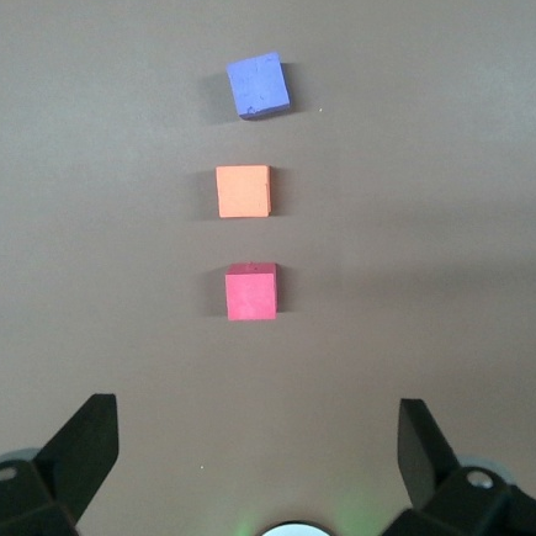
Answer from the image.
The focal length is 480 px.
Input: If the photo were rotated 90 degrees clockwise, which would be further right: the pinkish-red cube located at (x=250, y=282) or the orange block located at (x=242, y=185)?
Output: The orange block
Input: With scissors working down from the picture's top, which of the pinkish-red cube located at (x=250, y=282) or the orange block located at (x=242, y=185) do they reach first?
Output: The orange block
